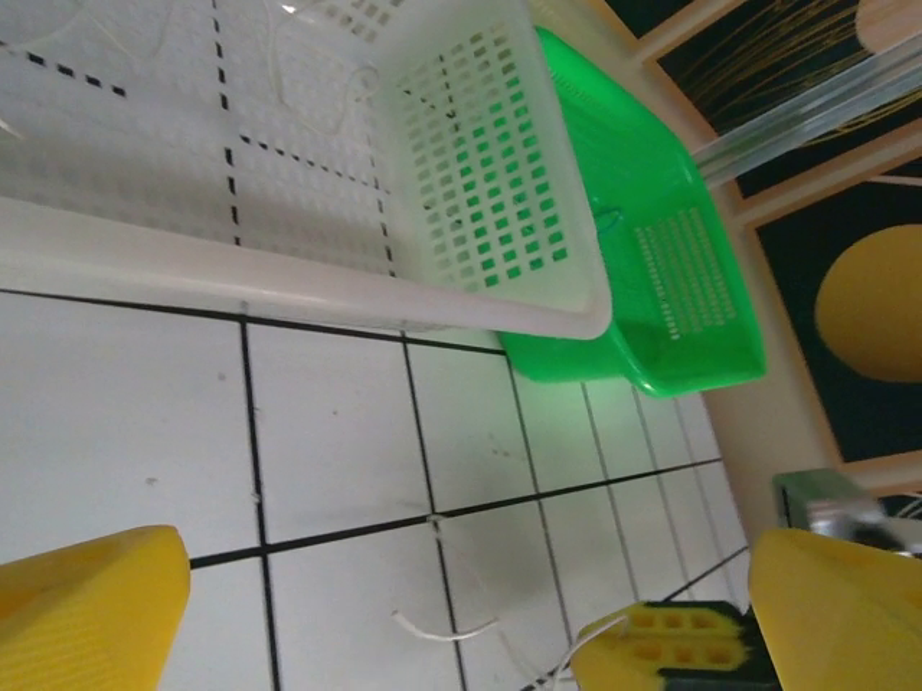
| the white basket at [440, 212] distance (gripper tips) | 280 mm |
